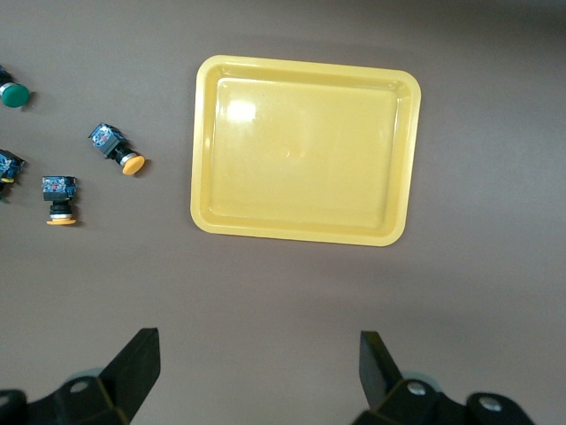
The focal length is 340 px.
Tell me if the yellow tray would slide into a 70cm opening without touching the sides. Yes.
